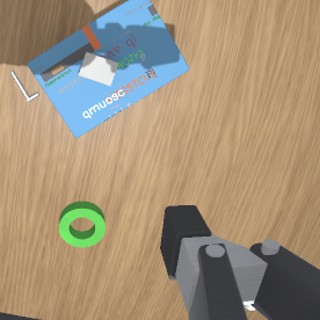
Tell me the distance from the camera to the block at x=97, y=69.
~12.2 inches
Kindly provide the distance between the box at x=116, y=42 and the block at x=97, y=69.
~1.4 inches
Tell me the distance from the camera to the box at x=116, y=42.
~12.6 inches
State how much farther from the camera point x=267, y=206 is than point x=184, y=293.
~15.5 inches
